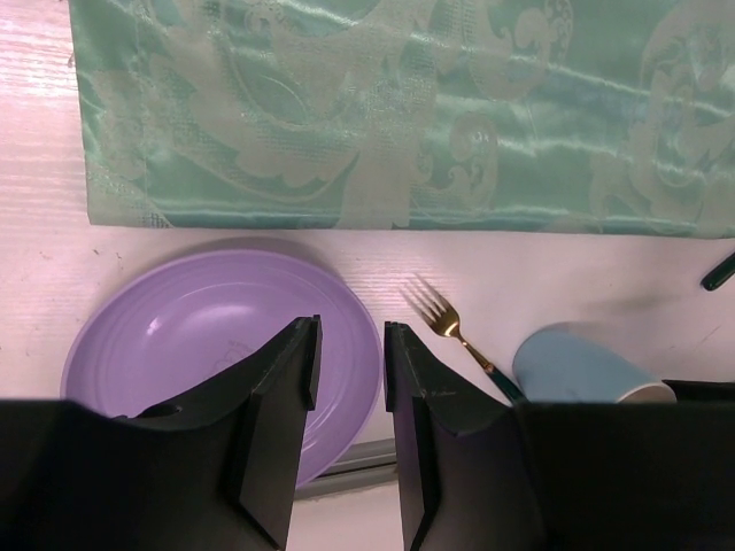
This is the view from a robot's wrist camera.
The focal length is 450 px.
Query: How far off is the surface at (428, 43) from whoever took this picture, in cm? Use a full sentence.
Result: The camera is separated from the surface at (428, 43) by 26.6 cm.
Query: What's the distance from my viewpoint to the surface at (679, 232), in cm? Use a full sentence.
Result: The surface at (679, 232) lies at roughly 39.8 cm from the camera.
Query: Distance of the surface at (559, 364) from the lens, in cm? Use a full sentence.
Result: The distance from the camera to the surface at (559, 364) is 35.7 cm.
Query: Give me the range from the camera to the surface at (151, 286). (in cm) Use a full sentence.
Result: In camera coordinates, the surface at (151, 286) has a depth of 26.2 cm.
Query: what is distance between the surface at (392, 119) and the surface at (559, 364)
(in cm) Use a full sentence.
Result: The real-world distance between the surface at (392, 119) and the surface at (559, 364) is approximately 23.0 cm.
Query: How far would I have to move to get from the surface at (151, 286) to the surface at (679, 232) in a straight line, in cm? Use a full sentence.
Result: The surface at (151, 286) and the surface at (679, 232) are 42.9 cm apart.
